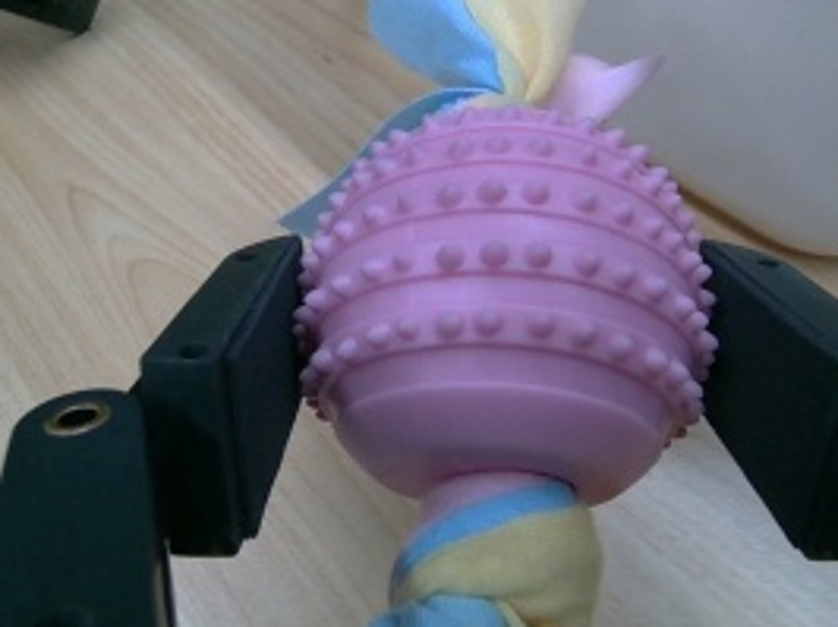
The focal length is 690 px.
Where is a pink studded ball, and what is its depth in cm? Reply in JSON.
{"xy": [502, 319], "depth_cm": 7.4}
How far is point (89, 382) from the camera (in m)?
0.20
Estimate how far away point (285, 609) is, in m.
0.16
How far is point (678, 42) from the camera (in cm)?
18.0
